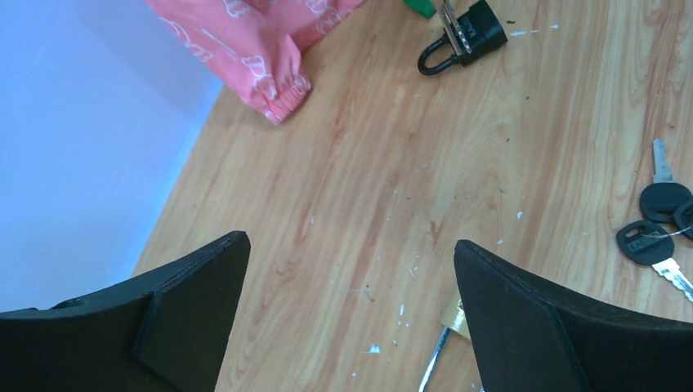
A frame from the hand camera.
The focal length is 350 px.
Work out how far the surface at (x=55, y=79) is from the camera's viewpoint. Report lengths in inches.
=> Around 19.8 inches
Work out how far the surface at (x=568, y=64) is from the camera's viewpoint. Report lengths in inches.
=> Around 12.1 inches
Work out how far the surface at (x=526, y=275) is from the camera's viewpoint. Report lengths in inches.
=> Around 3.9 inches
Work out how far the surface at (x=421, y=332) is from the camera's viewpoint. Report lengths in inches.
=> Around 11.4 inches
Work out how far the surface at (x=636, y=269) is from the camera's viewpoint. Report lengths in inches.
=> Around 9.0 inches
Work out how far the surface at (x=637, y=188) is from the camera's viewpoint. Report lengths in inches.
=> Around 9.6 inches
